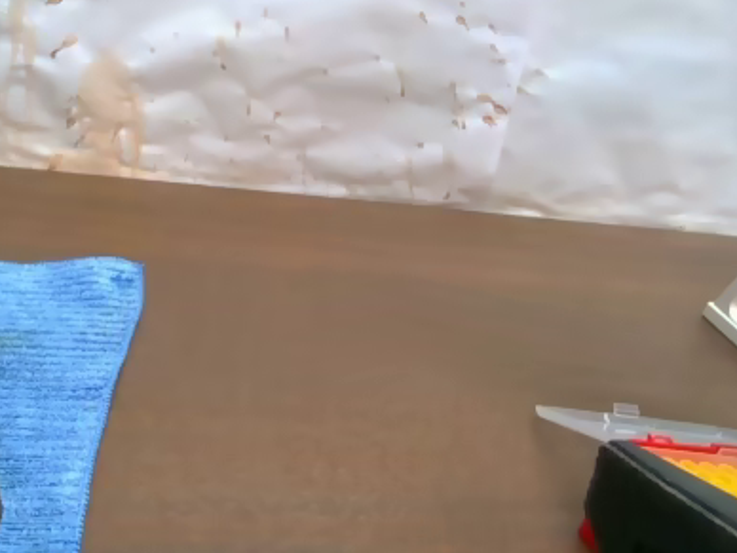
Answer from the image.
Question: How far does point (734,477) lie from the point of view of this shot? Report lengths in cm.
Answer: 30.3 cm

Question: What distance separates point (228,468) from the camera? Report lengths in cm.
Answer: 31.1 cm

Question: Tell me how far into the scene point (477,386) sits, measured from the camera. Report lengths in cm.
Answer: 41.4 cm

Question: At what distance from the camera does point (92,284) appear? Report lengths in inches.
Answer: 15.9 in

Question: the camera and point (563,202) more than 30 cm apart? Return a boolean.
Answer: true

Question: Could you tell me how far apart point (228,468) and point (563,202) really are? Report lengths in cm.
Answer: 50.1 cm

